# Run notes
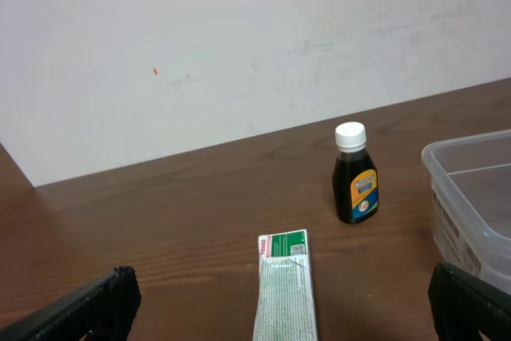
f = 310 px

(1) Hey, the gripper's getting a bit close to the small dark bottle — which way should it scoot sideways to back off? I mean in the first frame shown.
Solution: left
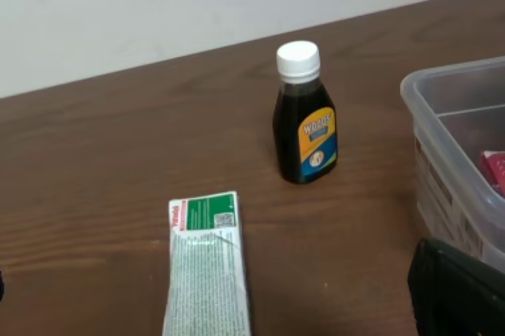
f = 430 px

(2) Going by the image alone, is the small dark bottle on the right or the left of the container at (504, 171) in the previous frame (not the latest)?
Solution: left
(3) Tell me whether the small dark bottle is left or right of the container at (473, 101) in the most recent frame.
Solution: left
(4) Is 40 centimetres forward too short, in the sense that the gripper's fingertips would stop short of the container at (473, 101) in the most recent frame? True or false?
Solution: False
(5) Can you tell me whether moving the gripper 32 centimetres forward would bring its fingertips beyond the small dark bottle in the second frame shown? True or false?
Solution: True
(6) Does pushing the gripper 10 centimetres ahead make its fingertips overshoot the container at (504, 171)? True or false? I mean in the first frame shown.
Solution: False
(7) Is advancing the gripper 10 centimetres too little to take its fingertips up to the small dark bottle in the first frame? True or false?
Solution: True
